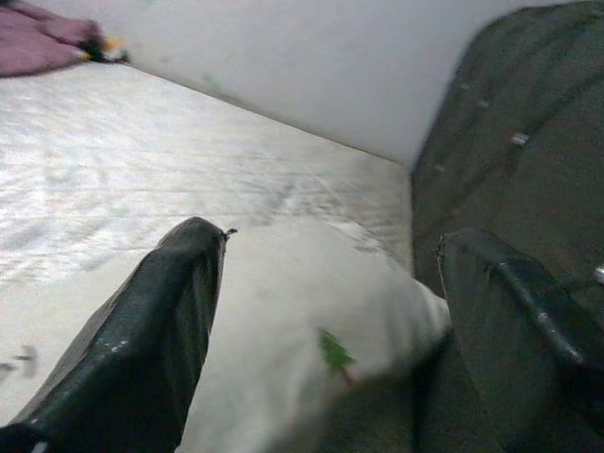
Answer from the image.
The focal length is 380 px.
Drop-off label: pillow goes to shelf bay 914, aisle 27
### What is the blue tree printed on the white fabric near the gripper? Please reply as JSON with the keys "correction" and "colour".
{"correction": "The tree-like print is not blue", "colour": "green"}

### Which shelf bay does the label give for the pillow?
Bay 914

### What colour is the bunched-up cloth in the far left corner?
Dusty purple or mauve

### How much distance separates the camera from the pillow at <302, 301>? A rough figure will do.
41 centimeters

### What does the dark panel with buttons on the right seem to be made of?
Fabric, like padded upholstery

